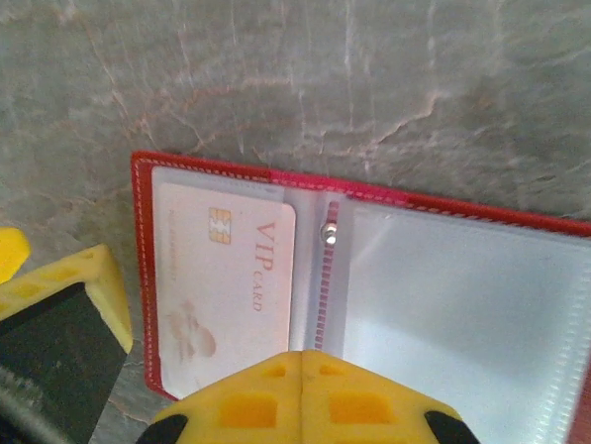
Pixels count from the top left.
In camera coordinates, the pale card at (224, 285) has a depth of 138 mm.
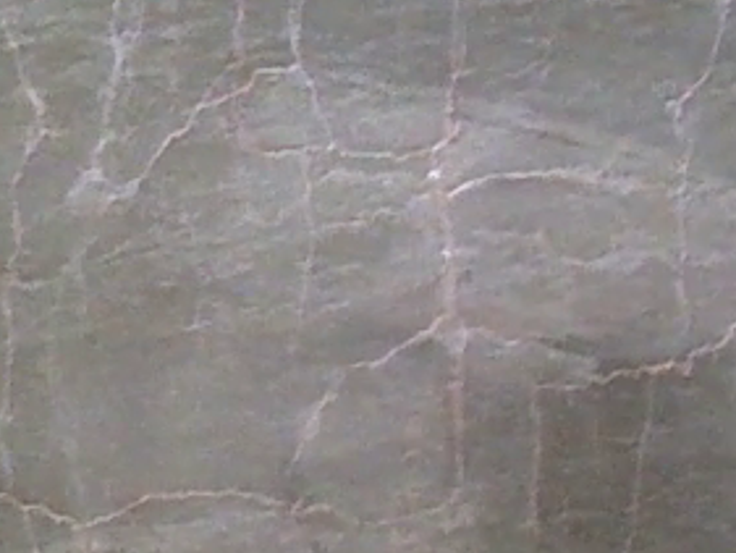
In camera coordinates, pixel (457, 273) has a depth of 100 mm.
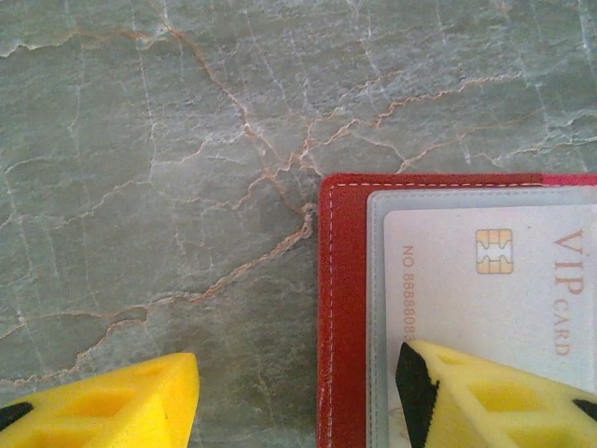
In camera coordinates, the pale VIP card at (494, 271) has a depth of 93 mm.
